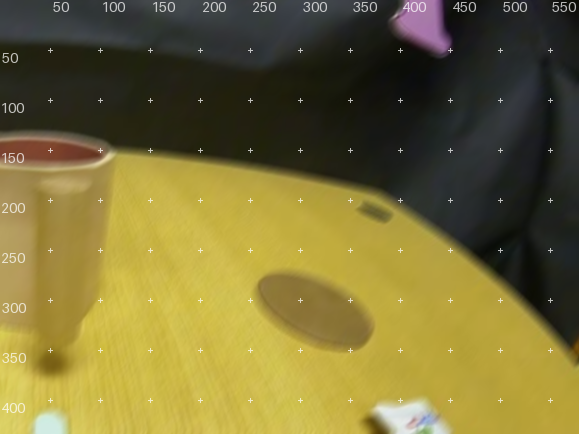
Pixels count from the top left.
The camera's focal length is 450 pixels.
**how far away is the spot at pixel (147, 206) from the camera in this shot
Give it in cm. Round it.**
40

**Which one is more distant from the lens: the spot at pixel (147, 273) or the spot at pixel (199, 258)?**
spot at pixel (199, 258)

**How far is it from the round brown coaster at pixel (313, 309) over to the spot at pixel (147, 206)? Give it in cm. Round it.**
19

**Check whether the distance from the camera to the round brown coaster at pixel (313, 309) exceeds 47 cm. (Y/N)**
N

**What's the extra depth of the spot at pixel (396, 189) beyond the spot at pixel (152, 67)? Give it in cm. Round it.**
27

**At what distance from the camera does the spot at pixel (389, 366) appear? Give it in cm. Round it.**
29

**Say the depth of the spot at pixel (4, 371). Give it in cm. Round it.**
15

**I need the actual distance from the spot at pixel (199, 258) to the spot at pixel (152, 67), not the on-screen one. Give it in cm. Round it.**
37

